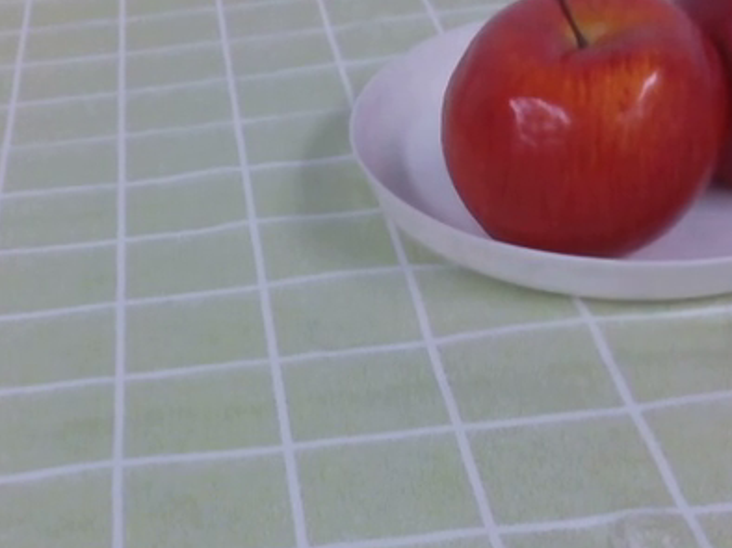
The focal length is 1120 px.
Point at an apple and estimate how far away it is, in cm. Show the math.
Position in the image: (588, 106)
Endpoints: (443, 118), (727, 118)
Size in the image = 727 - 443 = 284 px
Real size ~ 7.9 cm
Distance from the camera = focal length * real size / size in the image = 1120 * 7.9 / 284 = 31.2 cm
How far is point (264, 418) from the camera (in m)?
0.328
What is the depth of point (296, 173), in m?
0.425
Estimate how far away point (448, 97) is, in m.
0.342
